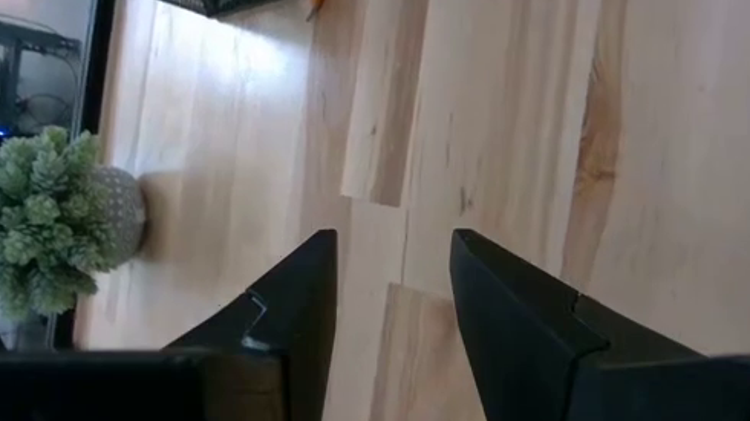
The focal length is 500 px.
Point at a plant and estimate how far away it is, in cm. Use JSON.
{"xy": [23, 241], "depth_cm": 34.3}
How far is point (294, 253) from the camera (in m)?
0.092
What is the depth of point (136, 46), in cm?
48.5
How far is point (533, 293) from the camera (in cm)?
7.4
